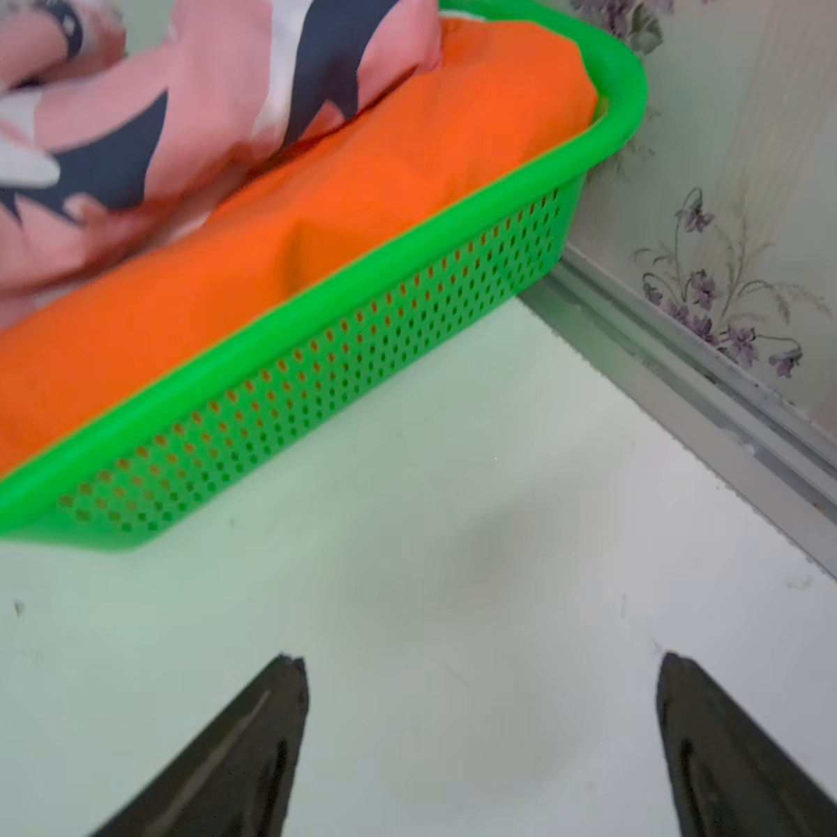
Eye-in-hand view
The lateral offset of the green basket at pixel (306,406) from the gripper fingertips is 7.8 cm left.
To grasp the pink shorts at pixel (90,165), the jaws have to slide left.
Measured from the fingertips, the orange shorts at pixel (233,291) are 16.0 cm away.
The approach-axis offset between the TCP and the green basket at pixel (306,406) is 13.8 cm.
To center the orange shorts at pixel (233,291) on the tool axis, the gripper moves 9.4 cm left and 4.7 cm up.
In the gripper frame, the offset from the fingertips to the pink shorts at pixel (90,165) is 14.6 cm left, 8.8 cm up and 13.5 cm forward.
